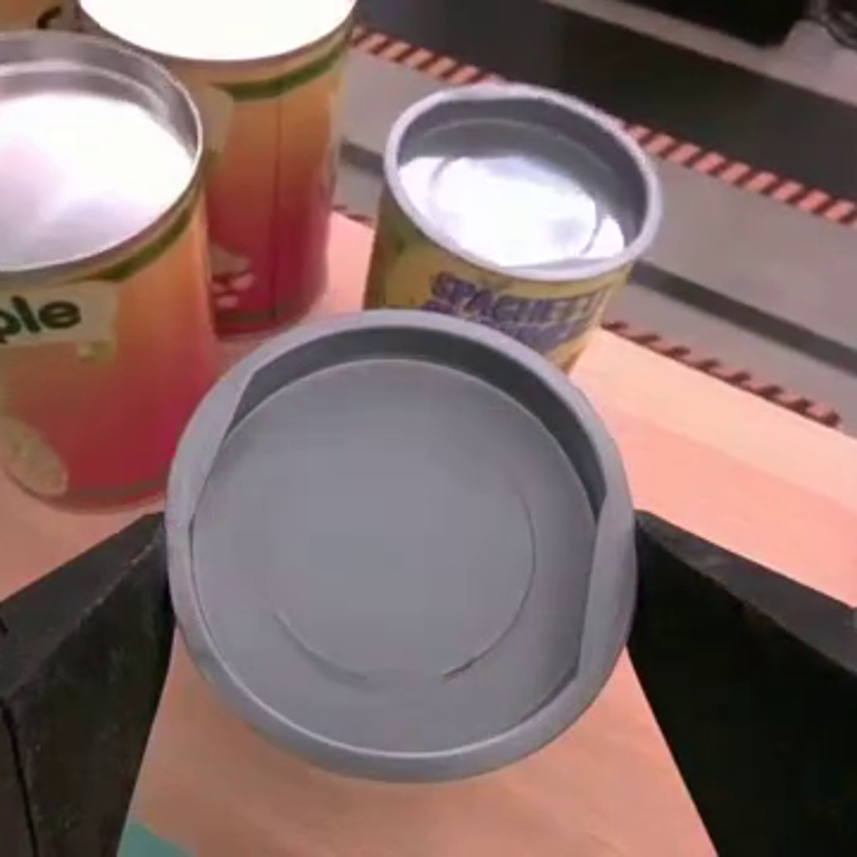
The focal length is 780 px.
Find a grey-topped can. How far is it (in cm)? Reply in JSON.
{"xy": [396, 541], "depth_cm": 11.1}
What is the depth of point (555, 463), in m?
0.112
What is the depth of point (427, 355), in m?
0.119
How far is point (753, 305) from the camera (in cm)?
163.3
